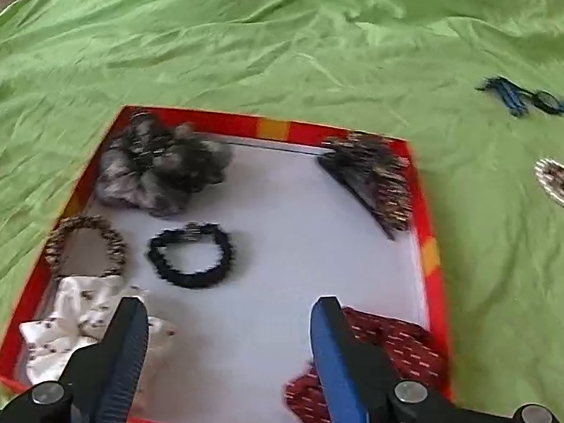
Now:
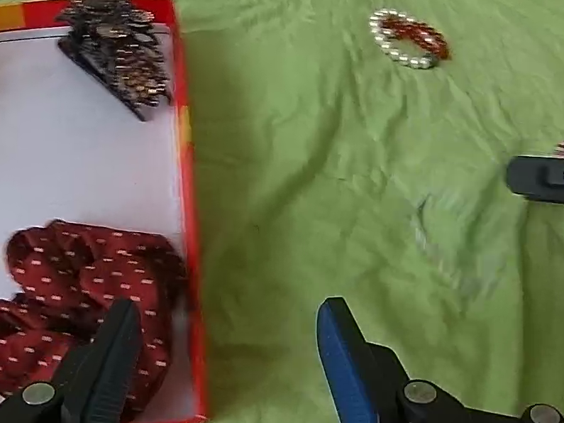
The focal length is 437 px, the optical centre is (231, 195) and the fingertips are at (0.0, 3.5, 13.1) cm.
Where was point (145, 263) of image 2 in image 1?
[423, 344]
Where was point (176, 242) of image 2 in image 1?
[429, 332]
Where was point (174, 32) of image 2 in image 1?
[411, 171]
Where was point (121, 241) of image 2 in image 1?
[401, 327]
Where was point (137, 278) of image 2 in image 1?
[425, 352]
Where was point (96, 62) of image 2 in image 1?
[357, 187]
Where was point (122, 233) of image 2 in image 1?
[398, 322]
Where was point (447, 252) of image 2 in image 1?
out of view
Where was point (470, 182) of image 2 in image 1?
out of view
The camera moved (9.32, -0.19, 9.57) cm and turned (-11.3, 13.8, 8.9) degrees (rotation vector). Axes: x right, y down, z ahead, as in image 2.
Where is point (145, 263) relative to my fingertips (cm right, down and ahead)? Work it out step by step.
Match in image 1: (423, 344)
Lens distortion: too large to triangulate
Depth by eye ≈ 16.1 cm
Right of the camera = (x - centre x) * depth / focal length = (145 - 231) * 16.1 / 437 = -3.2 cm
Down from the camera = (y - centre y) * depth / focal length = (263 - 195) * 16.1 / 437 = 2.5 cm
From the fingertips = (right, down, depth) - fingertips = (-3.2, 2.5, 16.1) - (0.0, 3.5, 13.1) = (-3.2, -1.0, 3.0) cm
Between the fingers? no
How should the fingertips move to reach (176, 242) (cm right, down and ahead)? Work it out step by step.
Match in image 1: (429, 332)
Lens distortion: too large to triangulate
Depth by eye ≈ 19.8 cm
Right of the camera = (x - centre x) * depth / focal length = (176 - 231) * 19.8 / 437 = -2.5 cm
Down from the camera = (y - centre y) * depth / focal length = (242 - 195) * 19.8 / 437 = 2.1 cm
From the fingertips = (right, down, depth) - fingertips = (-2.5, 2.1, 19.8) - (0.0, 3.5, 13.1) = (-2.5, -1.4, 6.7) cm
Between the fingers? no
